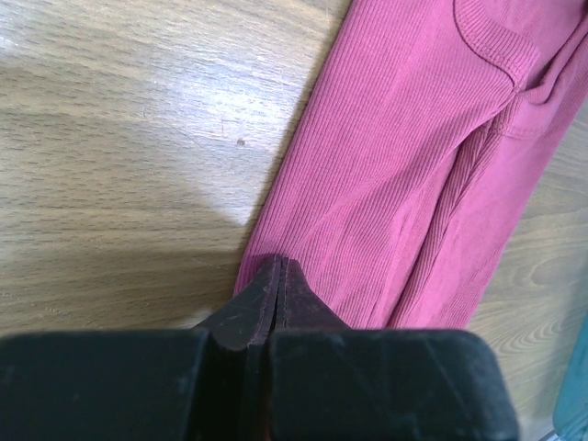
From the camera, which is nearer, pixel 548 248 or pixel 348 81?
pixel 348 81

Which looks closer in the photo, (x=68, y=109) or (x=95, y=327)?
(x=68, y=109)

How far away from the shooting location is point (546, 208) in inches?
11.17

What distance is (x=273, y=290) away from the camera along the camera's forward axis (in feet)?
0.343

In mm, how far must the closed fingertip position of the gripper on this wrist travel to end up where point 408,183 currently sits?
73

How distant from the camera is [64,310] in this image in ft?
0.374

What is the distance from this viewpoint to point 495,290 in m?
0.278

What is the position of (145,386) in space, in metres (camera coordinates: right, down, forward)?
(-0.013, 0.014, 0.031)

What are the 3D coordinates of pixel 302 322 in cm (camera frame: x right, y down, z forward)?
(0.1, 2.2, 8.1)

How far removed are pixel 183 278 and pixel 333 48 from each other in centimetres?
10.5

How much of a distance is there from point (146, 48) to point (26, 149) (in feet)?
0.144

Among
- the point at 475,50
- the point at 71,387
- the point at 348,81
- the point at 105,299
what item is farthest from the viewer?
the point at 475,50

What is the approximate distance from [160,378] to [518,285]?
33.5 cm

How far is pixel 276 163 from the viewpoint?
0.140 m

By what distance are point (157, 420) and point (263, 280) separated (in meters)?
0.083

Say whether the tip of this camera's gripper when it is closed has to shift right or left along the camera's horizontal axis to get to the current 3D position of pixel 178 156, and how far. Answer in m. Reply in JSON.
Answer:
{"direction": "left", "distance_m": 0.033}

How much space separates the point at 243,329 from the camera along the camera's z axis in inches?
2.97

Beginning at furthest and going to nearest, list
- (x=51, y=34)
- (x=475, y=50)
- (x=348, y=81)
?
1. (x=475, y=50)
2. (x=348, y=81)
3. (x=51, y=34)

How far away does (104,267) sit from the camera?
11.7cm

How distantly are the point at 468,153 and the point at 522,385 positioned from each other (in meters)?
0.319

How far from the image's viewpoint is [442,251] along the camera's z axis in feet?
0.662

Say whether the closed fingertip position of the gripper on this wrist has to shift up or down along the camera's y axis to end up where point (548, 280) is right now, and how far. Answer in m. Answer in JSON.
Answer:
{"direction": "down", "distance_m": 0.035}

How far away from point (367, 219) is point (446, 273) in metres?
0.080

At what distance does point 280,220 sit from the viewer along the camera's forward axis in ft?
0.476

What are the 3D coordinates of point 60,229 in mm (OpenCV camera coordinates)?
(-71, 1, 107)

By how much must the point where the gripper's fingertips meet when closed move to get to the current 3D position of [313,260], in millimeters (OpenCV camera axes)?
(13, -1, 10)

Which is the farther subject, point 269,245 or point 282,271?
point 269,245
